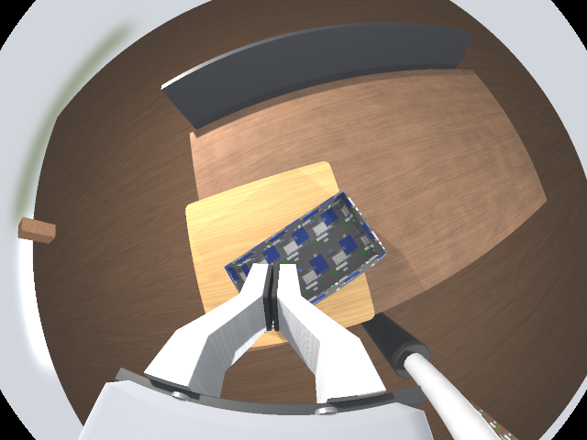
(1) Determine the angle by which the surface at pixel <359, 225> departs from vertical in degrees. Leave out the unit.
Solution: 1
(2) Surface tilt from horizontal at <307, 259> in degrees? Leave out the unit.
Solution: 0
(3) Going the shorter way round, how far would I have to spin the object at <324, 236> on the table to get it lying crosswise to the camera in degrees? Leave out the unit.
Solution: 33
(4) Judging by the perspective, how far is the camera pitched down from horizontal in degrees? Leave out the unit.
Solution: 78
